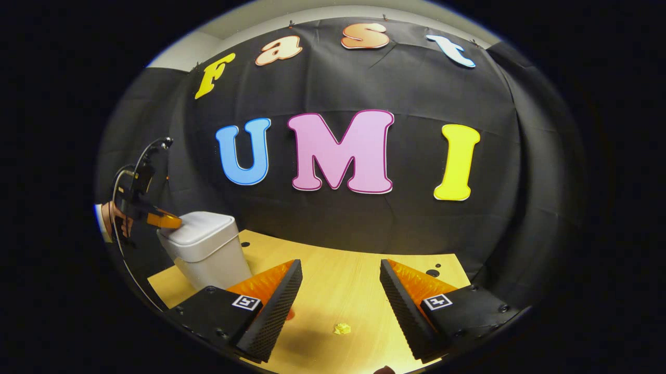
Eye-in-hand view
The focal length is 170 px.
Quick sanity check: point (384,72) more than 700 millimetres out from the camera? no
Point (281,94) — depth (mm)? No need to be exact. 552 millimetres
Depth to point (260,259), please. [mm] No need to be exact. 630 millimetres
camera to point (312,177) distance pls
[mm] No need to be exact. 627 millimetres
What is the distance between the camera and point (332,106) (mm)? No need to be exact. 526 millimetres
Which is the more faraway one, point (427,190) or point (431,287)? point (427,190)
